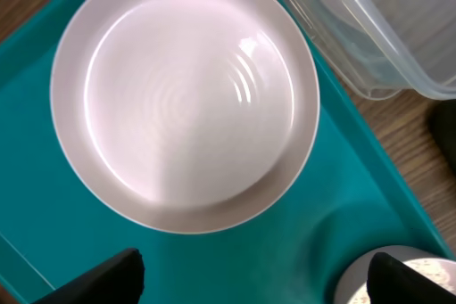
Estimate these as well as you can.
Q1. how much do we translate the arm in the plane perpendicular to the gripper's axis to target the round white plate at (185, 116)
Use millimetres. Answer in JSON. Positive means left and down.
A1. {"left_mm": 52, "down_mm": -8}

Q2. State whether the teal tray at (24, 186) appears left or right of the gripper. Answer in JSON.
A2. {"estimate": "left"}

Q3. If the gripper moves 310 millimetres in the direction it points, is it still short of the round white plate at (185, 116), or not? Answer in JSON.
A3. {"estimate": false}

